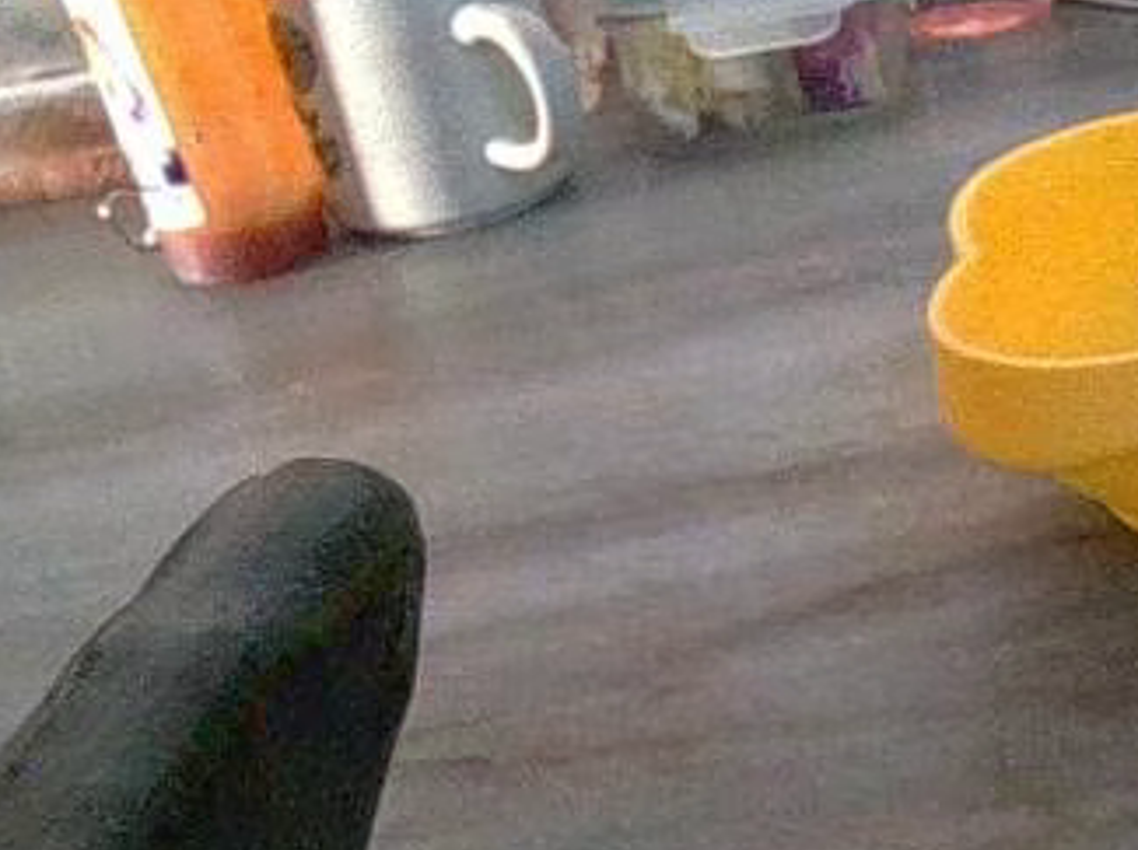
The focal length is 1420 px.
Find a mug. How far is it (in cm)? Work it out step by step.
Pixel: (432, 78)
Opposite edges: (304, 113), (558, 35)
Size in the image = sqrt((558 - 304)^2 + (113 - 35)^2) = 266 px
True size: about 8.4 cm
Distance from the camera = focal length * true size / size in the image = 1420 * 8.4 / 266 = 44.8 cm
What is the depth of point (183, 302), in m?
0.443
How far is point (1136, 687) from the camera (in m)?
0.223
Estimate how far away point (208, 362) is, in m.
0.397
